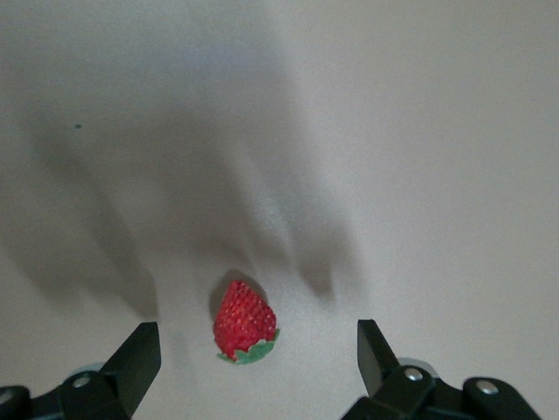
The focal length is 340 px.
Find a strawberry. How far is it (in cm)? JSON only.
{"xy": [245, 332], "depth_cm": 14.7}
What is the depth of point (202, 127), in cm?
15.6
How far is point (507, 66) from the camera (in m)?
0.178
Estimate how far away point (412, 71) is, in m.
0.170
